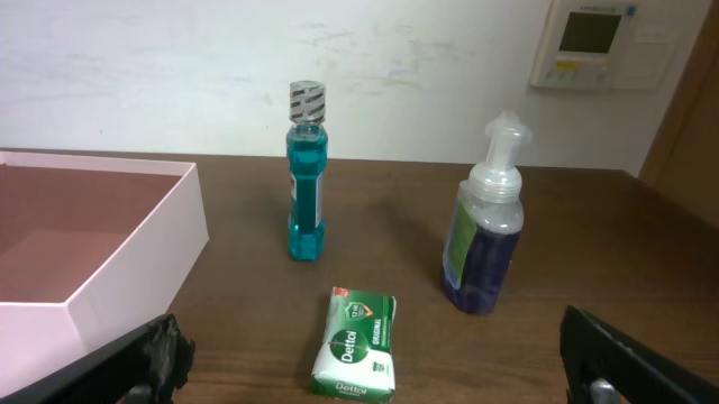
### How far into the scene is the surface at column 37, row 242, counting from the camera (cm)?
Roughly 38.1 centimeters.

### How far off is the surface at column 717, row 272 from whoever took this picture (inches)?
The depth is 16.4 inches.

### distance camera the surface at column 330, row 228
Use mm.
Around 443 millimeters.

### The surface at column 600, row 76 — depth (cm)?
Approximately 57.5 centimeters.

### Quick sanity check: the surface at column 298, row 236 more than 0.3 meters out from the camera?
Yes

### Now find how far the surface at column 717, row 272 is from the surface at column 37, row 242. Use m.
I'd say 0.755 meters.

